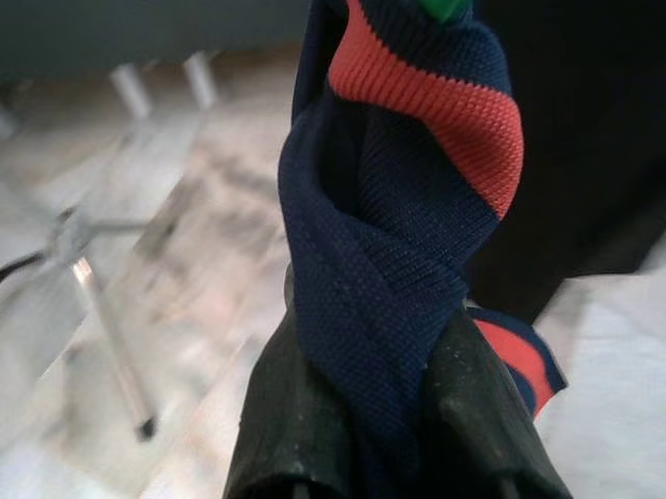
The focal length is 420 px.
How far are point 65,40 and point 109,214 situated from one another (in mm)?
372

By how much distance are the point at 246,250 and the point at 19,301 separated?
478 mm

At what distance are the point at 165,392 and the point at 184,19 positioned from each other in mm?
743

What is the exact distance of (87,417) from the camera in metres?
0.725

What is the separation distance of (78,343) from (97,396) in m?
0.120

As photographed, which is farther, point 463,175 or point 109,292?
point 109,292

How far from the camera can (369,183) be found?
0.064 meters

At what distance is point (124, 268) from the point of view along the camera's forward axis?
2.853 feet

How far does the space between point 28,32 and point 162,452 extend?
86.7 centimetres

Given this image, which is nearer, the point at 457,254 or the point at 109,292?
the point at 457,254

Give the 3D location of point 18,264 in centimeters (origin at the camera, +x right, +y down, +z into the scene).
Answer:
(-62.6, 1.9, 82.1)

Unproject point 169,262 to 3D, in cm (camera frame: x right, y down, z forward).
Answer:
(-34.3, 1.7, 86.9)

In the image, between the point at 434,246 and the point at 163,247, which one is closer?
the point at 434,246

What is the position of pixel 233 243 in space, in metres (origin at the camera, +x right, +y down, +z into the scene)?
(-0.211, -0.022, 0.882)

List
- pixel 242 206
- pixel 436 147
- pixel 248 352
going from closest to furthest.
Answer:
pixel 436 147 < pixel 248 352 < pixel 242 206

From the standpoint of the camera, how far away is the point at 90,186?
1.002 meters

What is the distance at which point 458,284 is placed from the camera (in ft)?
0.205

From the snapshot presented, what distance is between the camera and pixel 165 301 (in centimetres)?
82.3

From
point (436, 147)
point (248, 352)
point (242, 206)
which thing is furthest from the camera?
point (242, 206)

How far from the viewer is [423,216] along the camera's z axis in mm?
62

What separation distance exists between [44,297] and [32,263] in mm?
76

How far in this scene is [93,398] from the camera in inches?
29.13

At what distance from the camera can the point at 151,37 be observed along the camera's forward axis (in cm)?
87.8
